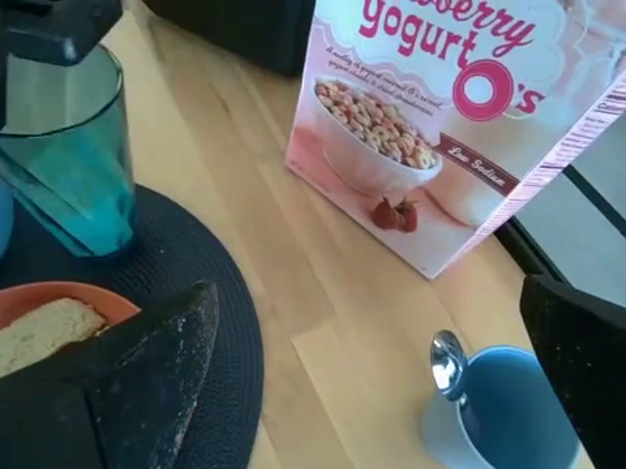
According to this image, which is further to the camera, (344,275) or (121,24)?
(121,24)

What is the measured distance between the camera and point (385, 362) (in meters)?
0.35

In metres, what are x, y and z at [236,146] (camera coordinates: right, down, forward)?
(-0.082, -0.095, 0.455)

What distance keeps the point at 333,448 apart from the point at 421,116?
0.844 ft

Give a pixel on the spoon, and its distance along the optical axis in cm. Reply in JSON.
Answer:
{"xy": [447, 362], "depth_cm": 23.4}

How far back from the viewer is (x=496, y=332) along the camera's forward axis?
0.38 m

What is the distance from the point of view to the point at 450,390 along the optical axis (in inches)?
9.26

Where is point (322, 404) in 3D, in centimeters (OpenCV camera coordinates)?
(0.8, 13.4, 33.2)

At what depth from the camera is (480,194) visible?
12.37 inches

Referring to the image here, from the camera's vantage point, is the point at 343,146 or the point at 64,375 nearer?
the point at 64,375

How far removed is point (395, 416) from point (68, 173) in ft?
0.96

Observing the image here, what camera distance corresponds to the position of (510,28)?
233mm

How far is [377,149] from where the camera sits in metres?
0.35

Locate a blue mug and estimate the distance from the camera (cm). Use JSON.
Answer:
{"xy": [494, 399], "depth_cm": 28.1}

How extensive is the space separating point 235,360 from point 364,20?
27.1 cm

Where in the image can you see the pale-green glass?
[61, 143]

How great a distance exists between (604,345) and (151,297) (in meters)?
0.34

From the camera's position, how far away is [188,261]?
376 mm

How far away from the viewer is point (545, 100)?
0.24 m

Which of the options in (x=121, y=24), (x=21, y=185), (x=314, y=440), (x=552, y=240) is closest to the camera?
(x=21, y=185)
